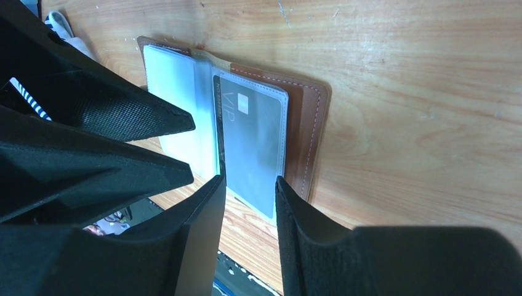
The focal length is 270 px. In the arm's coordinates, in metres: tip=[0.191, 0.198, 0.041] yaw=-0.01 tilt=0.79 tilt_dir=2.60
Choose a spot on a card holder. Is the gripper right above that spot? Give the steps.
Card holder: pixel (309, 92)
Going straight down, the gripper lands at: (269, 167)
Error right in the image ≈ 0.021 m
Error up in the image ≈ 0.049 m
Image right, in the arm's axes = (cos(yaw), sin(yaw)) = (cos(-0.01), sin(-0.01)) = (1.000, -0.010)
Image up, in the arm's axes = (-sin(yaw), cos(yaw)) = (0.010, 1.000)
Move = error right × image right + error up × image up = 0.021 × (1.000, -0.010) + 0.049 × (0.010, 1.000) = (0.021, 0.049) m
Goal = tip + move = (0.191, 0.198) + (0.021, 0.049) = (0.212, 0.247) m
Distance to move = √(0.021² + 0.049²) = 0.053 m
Lined up (within 0.02 m)? 0.053 ≥ 0.02, so no
